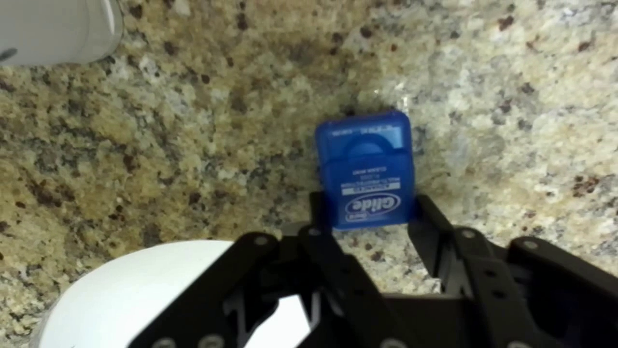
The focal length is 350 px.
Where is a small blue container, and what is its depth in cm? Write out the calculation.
Location: (366, 164)
Edges: (361, 116), (373, 228)
Span in the image = √((373 - 361)² + (228 - 116)²) = 113 px
True span ≈ 4.9 cm
Depth = focal length × true span / span in the image = 350 × 4.9 / 113 = 15.2 cm
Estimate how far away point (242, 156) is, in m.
0.17
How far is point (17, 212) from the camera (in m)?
0.19
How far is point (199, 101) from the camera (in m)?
0.17
